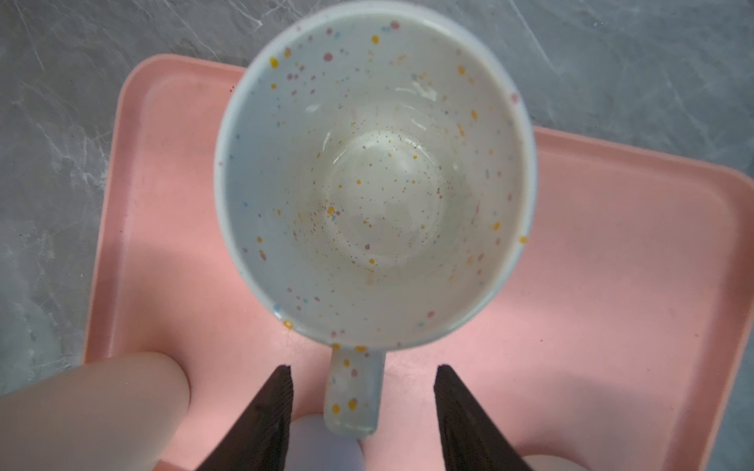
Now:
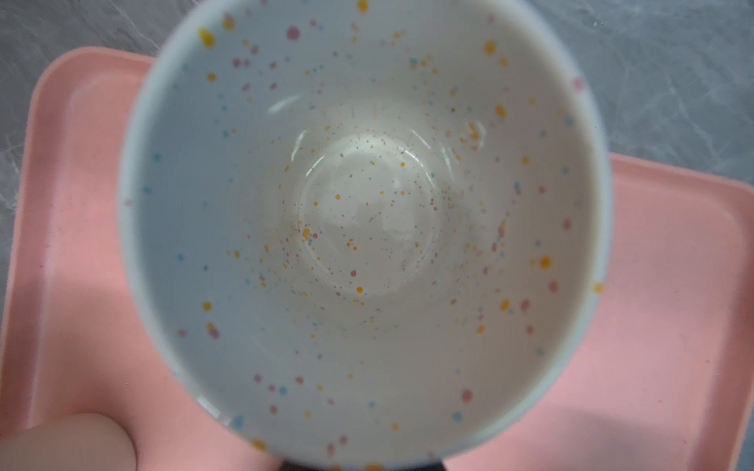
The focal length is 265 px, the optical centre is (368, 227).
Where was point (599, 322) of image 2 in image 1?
[591, 295]
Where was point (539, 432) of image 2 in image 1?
[533, 391]
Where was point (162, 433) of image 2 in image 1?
[210, 372]
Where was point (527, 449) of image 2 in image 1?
[522, 405]
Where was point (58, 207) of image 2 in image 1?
[134, 184]
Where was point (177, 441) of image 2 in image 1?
[222, 379]
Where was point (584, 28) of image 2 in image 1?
[585, 28]
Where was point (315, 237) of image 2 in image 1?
[337, 214]
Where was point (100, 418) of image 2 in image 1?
[163, 355]
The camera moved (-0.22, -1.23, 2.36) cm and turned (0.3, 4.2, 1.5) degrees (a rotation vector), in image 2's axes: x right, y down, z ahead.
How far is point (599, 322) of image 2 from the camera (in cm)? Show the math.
In image 1: (591, 295)
Lens distortion: small
Corrected for the turn = (591, 295) rotated by (-0.3, -4.2, -1.5) degrees = (562, 287)
Disparity in x = 562 - 599 = -37 px
Pixels from centre = 562 - 368 = 194 px
Depth = (focal length × move right - pixels from centre × move ahead) / disparity = (265 × (-0.22) - 194 × 2.36) / (-37) = (-58.3 - 457.84) / (-37) = -516.14 / (-37) = 13.9 cm
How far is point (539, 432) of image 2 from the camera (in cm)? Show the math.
In image 1: (533, 391)
Lens distortion: small, but non-square pixels can throw off triangulation
Estimated depth ≈ 14.2 cm
